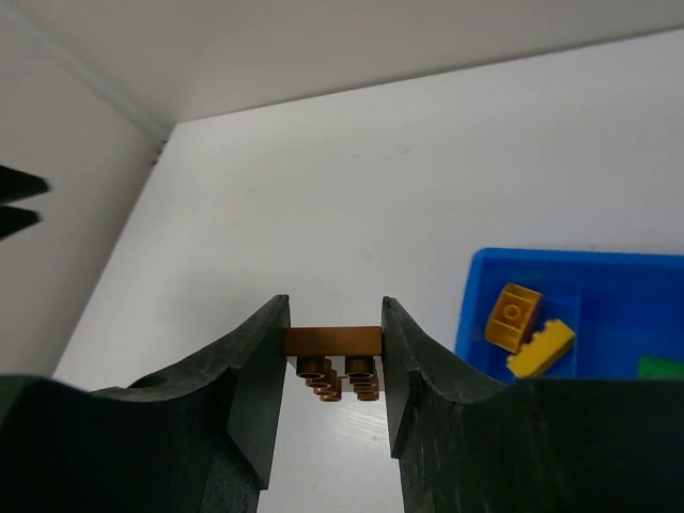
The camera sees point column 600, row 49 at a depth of 53.6 cm.
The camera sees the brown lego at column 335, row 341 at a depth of 13.4 cm.
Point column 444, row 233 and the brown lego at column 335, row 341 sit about 39.9 cm from each other.
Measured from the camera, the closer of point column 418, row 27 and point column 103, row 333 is point column 418, row 27.
